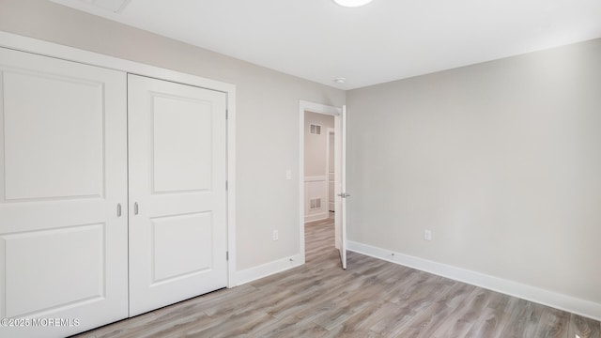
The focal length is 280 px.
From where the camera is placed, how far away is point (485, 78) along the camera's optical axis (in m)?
3.03

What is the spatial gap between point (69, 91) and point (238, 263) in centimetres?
214

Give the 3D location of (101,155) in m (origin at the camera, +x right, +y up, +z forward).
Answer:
(-1.55, 0.11, 2.21)

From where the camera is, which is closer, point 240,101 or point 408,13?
point 408,13

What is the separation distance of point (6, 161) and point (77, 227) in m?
0.62

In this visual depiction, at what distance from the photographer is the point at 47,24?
198cm

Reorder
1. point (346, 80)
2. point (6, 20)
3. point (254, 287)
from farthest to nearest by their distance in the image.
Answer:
point (346, 80) > point (254, 287) > point (6, 20)

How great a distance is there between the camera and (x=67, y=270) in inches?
81.8

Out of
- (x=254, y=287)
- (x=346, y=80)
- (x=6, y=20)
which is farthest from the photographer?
(x=346, y=80)

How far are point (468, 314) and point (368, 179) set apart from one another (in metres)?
2.00

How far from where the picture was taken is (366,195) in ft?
13.5

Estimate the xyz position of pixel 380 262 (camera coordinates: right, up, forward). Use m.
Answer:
(1.09, -1.26, 3.82)

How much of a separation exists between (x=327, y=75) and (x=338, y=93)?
703 mm

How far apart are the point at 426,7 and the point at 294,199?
2455mm

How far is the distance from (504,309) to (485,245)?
664 mm

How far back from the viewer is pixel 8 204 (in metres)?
1.88

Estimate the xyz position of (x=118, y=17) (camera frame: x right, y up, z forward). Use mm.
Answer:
(-1401, 1169, 2180)

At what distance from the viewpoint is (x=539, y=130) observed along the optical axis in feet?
8.96

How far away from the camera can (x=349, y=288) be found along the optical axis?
300 cm

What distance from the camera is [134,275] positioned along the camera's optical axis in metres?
2.38

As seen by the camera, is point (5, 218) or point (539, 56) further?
point (539, 56)

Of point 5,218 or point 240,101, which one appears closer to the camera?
point 5,218

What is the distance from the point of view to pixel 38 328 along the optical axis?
197cm
